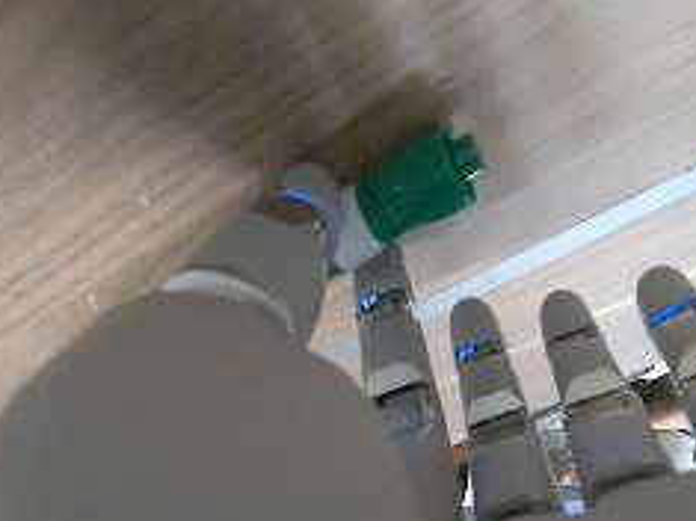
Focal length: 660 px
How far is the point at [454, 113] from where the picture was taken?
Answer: 15.1 centimeters.
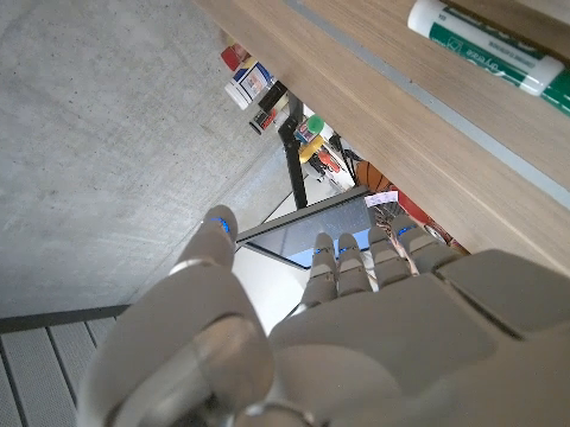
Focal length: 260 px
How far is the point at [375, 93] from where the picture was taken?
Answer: 32.8 centimeters.
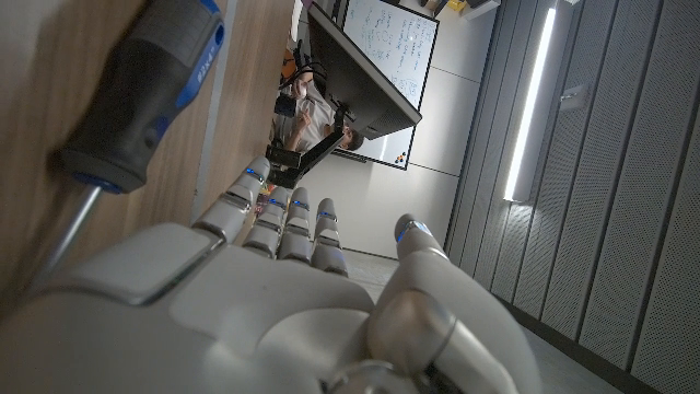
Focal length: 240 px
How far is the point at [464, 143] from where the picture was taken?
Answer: 235.1 centimeters.
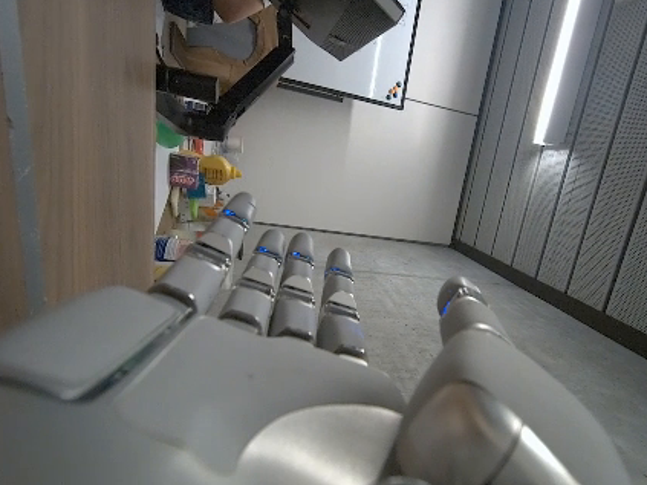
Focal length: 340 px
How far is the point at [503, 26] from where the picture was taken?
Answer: 209.0 centimeters.
